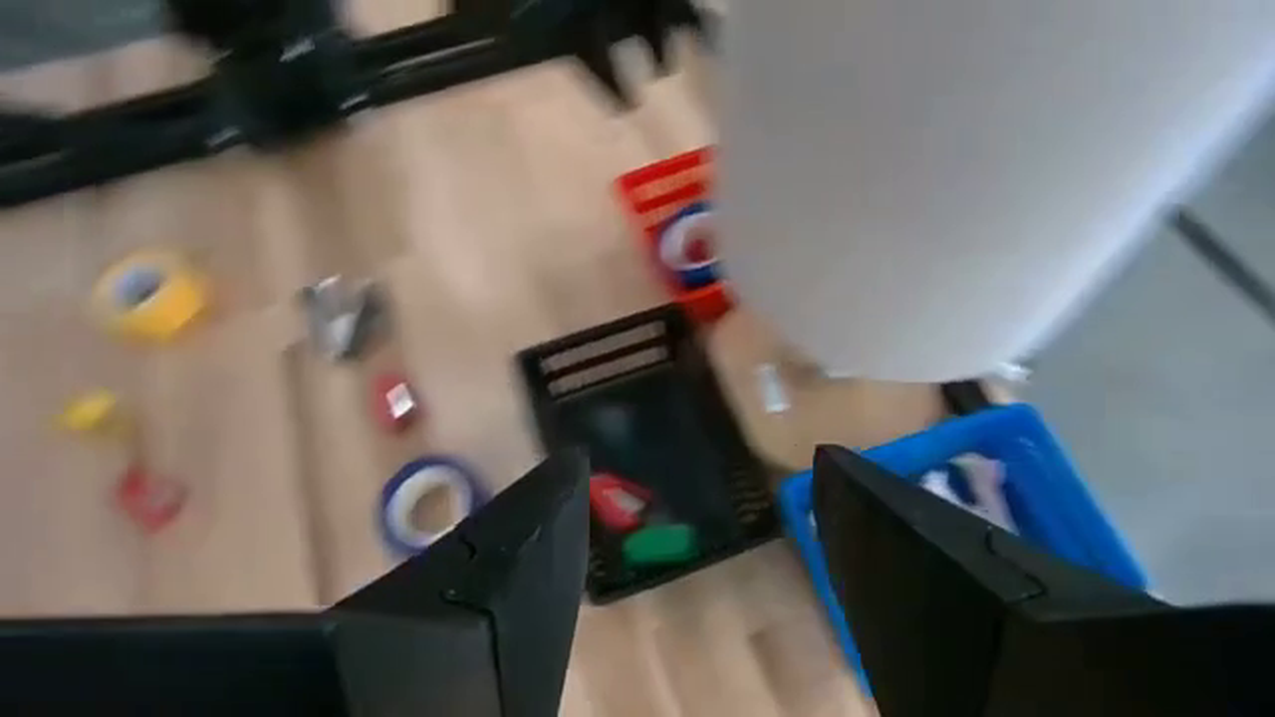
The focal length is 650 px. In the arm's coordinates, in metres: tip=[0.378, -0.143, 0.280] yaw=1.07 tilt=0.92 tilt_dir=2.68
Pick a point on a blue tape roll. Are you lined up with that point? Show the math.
Blue tape roll: at (431, 471)
Spot straight below the gripper: (693, 670)
Offset right in the picture ≈ -0.154 m
Offset up in the picture ≈ 0.106 m
Picture right, in the arm's axes = (cos(yaw), sin(yaw)) = (cos(1.07), sin(1.07)) = (0.480, 0.877)
Picture up, in the arm's axes = (-sin(yaw), cos(yaw)) = (-0.877, 0.480)
Move = offset right × picture right + offset up × picture up = -0.154 × (0.480, 0.877) + 0.106 × (-0.877, 0.480) = (-0.167, -0.084) m
Target = tip + move = (0.378, -0.143) + (-0.167, -0.084) = (0.211, -0.227) m
Length of the move = √((-0.167)² + (-0.084)²) = 0.187 m
Lined up (within 0.02 m)? 0.187 ≥ 0.02, so no
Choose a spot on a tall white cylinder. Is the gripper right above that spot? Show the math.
Tall white cylinder: at (967, 138)
Spot straight below the gripper: (693, 670)
Offset right in the picture ≈ 0.063 m
Offset up in the picture ≈ 0.081 m
Picture right, in the arm's axes = (cos(yaw), sin(yaw)) = (cos(1.07), sin(1.07)) = (0.480, 0.877)
Picture up, in the arm's axes = (-sin(yaw), cos(yaw)) = (-0.877, 0.480)
Move = offset right × picture right + offset up × picture up = 0.063 × (0.480, 0.877) + 0.081 × (-0.877, 0.480) = (-0.041, 0.094) m
Target = tip + move = (0.378, -0.143) + (-0.041, 0.094) = (0.337, -0.049) m
Length of the move = √((-0.041)² + 0.094²) = 0.103 m
Lined up (within 0.02 m)? 0.103 ≥ 0.02, so no
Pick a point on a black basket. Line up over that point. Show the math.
Black basket: at (622, 381)
Spot straight below the gripper: (693, 670)
Offset right in the picture ≈ -0.042 m
Offset up in the picture ≈ 0.174 m
Picture right, in the arm's axes = (cos(yaw), sin(yaw)) = (cos(1.07), sin(1.07)) = (0.480, 0.877)
Picture up, in the arm's axes = (-sin(yaw), cos(yaw)) = (-0.877, 0.480)
Move = offset right × picture right + offset up × picture up = -0.042 × (0.480, 0.877) + 0.174 × (-0.877, 0.480) = (-0.173, 0.047) m
Target = tip + move = (0.378, -0.143) + (-0.173, 0.047) = (0.205, -0.096) m
Length of the move = √((-0.173)² + 0.047²) = 0.179 m
Lined up before the move (within 0.02 m)? 0.179 ≥ 0.02, so no
